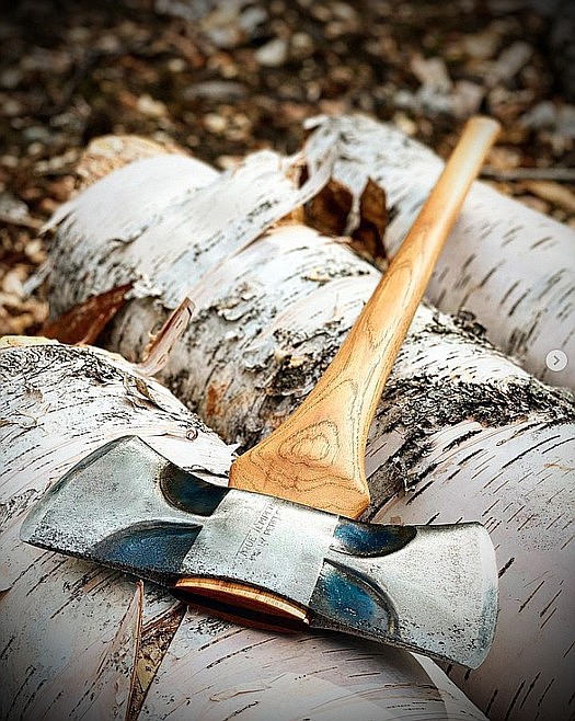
[INFO] the spot at pixel (80, 437) / the axe at pixel (301, 494) distance: 167 millimetres.
[INFO] the spot at pixel (341, 279) depth value: 1079 millimetres.
[INFO] d(the spot at pixel (341, 279), the spot at pixel (306, 471)): 266 millimetres.
[INFO] the axe at pixel (301, 494) distance from viewpoint: 854 millimetres.
